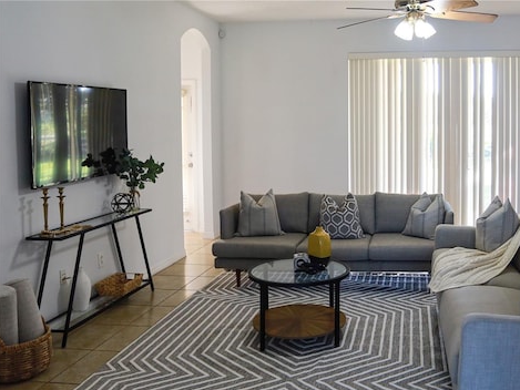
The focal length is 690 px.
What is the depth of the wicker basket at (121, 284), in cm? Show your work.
Opposite edges: (96, 293), (143, 274)
Physical span: about 39.6 cm
Span in the image = sqrt((143 - 96)^2 + (293 - 274)^2) = 51 px
Distance = focal length * physical span / span in the image = 690 * 39.6 / 51 = 535.8 cm
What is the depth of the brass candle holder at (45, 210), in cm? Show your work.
Opposite edges: (45, 187), (45, 233)
Physical span: about 30.5 cm
Span in the image = 233 - 187 = 46 px
Distance = focal length * physical span / span in the image = 690 * 30.5 / 46 = 457.5 cm
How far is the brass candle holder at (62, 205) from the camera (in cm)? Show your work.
Opposite edges: (61, 186), (61, 228)
Physical span: about 28.7 cm
Span in the image = 228 - 186 = 42 px
Distance = focal length * physical span / span in the image = 690 * 28.7 / 42 = 471.5 cm
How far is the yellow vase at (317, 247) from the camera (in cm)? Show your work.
Opposite edges: (319, 225), (319, 267)
Physical span: about 28.9 cm
Span in the image = 267 - 225 = 42 px
Distance = focal length * physical span / span in the image = 690 * 28.9 / 42 = 474.8 cm
